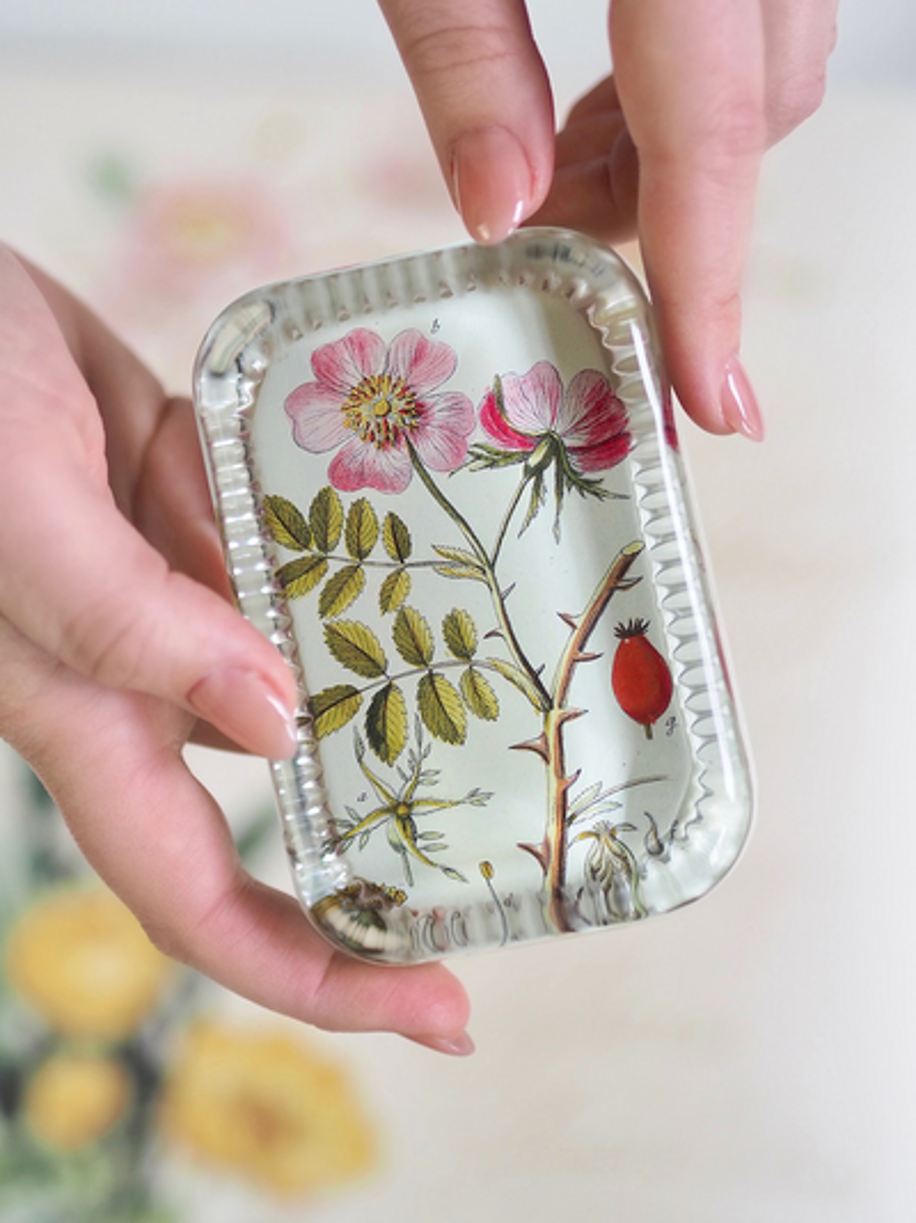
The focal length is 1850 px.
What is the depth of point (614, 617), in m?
0.256
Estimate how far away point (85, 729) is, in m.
0.276
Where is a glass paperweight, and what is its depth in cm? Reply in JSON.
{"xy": [477, 594], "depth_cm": 25.8}
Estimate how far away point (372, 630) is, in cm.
26.1
